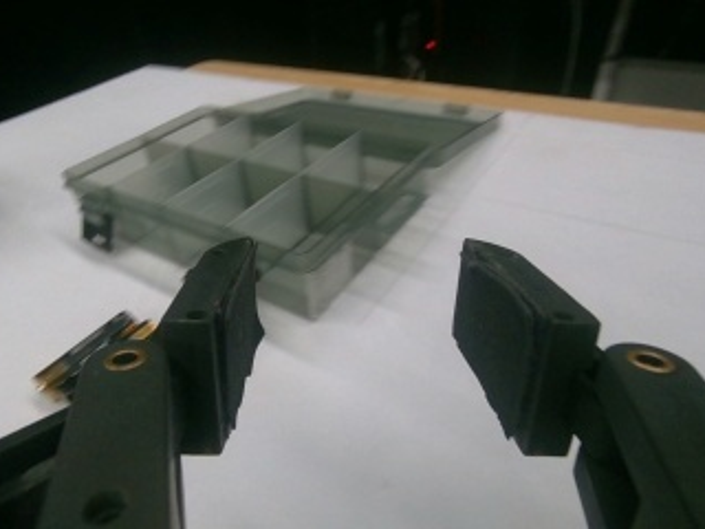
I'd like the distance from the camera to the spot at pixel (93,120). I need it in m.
Somewhere near 0.487 m.
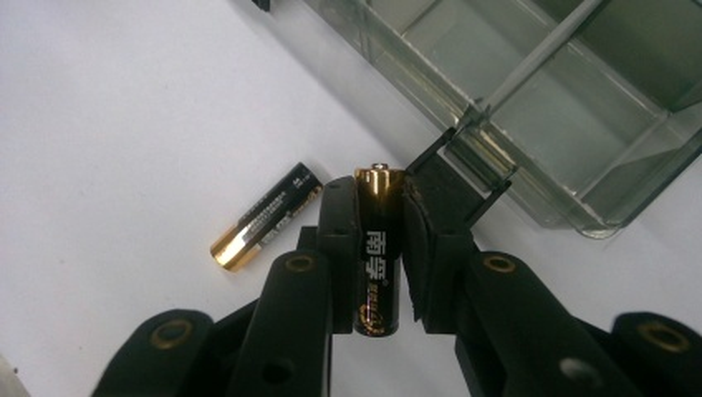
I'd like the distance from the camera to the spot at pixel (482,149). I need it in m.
Somewhere near 0.108 m.
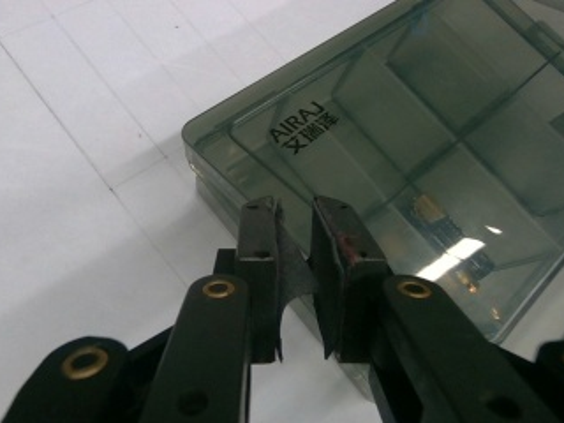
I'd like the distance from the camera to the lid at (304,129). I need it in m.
Somewhere near 0.160 m.
